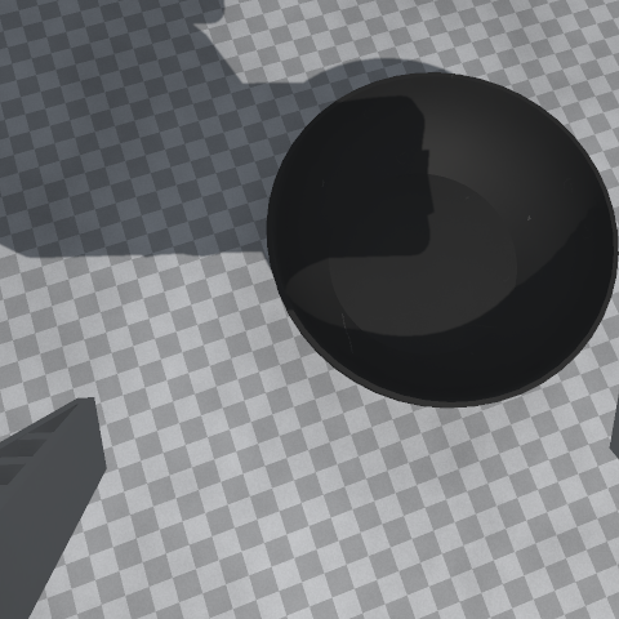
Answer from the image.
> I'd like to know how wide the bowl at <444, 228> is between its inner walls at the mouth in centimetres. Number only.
12.9
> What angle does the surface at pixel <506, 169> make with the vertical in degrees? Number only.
44
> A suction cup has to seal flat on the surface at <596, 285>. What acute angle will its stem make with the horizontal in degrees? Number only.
8
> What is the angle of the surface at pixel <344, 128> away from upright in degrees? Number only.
19
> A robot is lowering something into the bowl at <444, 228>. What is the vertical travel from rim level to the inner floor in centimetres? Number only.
4.0
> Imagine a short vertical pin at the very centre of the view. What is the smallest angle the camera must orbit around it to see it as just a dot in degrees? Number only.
13
